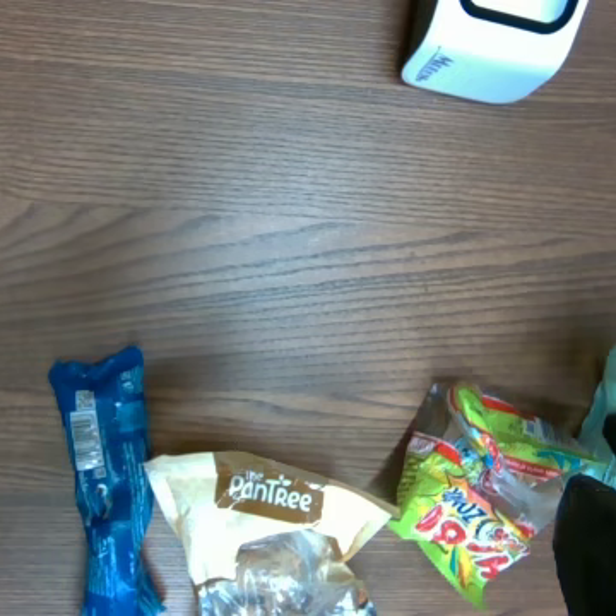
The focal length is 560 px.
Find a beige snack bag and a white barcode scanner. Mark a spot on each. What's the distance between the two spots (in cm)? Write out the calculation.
Beige snack bag: at (271, 522), depth ≈ 34.5 cm
White barcode scanner: at (490, 45), depth ≈ 32.8 cm
Difference in the image plane ≈ 31.7 cm
Depth difference = 34.5 - 32.8 = 1.7 cm
Straight-line distance = sqrt(difference in the image plane^2 + depth difference^2) = sqrt(31.7^2 + 1.7^2) = 31.7 cm
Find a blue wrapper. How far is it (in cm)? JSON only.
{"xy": [100, 387], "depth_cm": 34.8}
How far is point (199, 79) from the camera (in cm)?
36.7
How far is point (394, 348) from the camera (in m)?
0.40
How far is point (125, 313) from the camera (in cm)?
37.1
